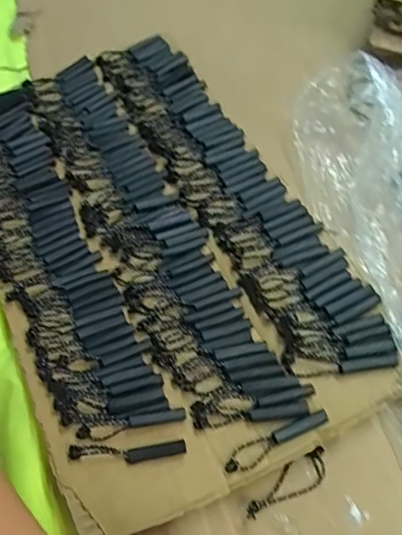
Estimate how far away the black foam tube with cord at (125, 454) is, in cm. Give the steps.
Edges: (68, 456), (186, 451)
Physical size ~ 7.5 cm
Size in the image = sqrt((186 - 68)**2 + (456 - 451)**2) = 118 px
Focal length ~ 500 px
Depth = focal length * physical size / size in the image = 500 * 7.5 / 118 = 31.8 cm
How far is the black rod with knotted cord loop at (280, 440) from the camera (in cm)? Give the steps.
Edges: (224, 470), (324, 411)
Physical size ~ 7.4 cm
Size in the image = sqrt((324 - 224)**2 + (470 - 411)**2) = 116 px
Depth = focal length * physical size / size in the image = 500 * 7.4 / 116 = 31.9 cm
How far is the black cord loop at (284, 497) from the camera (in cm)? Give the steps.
Edges: (246, 511), (325, 464)
Physical size ~ 5.8 cm
Size in the image = sqrt((325 - 246)**2 + (511 - 464)**2) = 92 px
Depth = focal length * physical size / size in the image = 500 * 5.8 / 92 = 31.5 cm
